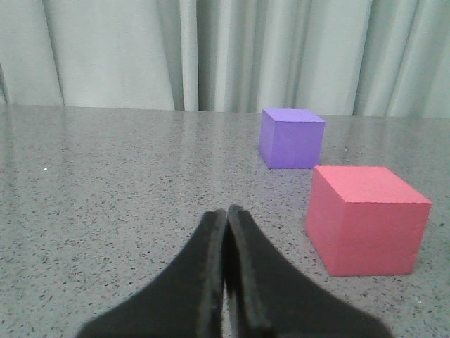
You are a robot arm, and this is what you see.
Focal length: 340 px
[request] Is the purple cube at 292,137 small enough across to fit a 10 cm opening?
[reply] Yes.
[request] How far is the pink-red cube at 365,219 from me, looking through this camera? (Unit: cm) Number only.
[reply] 22.6
[request] distance from camera to the purple cube at 292,137? (Unit: cm) Number only.
[reply] 40.1
